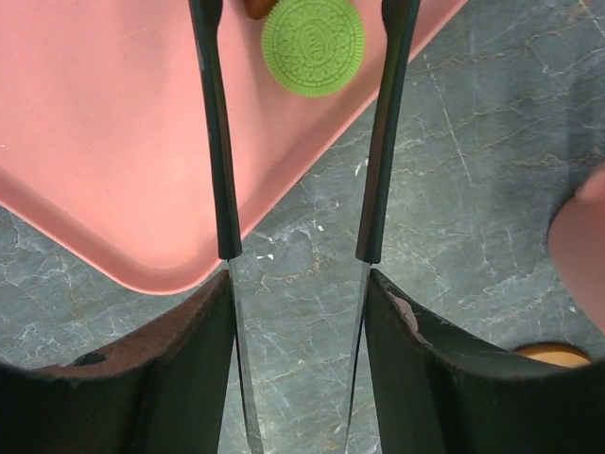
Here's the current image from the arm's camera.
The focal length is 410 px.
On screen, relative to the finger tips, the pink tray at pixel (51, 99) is higher.
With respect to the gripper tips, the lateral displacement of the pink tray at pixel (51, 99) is 11.3 centimeters to the left.
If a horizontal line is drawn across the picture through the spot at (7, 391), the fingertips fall above it.
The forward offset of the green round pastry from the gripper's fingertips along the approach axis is 9.0 centimeters.
